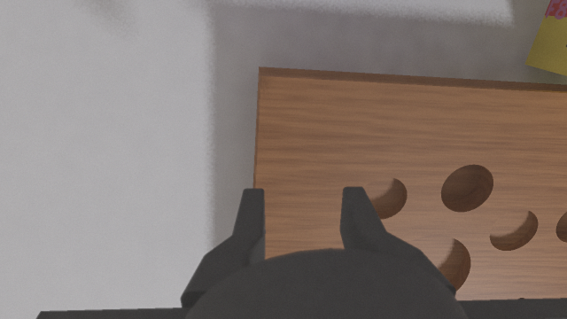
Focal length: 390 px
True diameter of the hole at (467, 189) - 1.0 in
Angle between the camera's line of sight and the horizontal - 65 degrees
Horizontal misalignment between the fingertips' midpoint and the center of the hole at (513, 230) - 4.6 in
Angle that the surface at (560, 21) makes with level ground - 90 degrees
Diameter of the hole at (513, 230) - 1.0 in
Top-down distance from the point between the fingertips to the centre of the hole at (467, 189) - 3.2 in
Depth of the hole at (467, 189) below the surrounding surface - 0.5 in
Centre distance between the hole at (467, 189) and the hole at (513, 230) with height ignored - 1.5 in
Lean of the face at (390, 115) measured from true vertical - 90 degrees
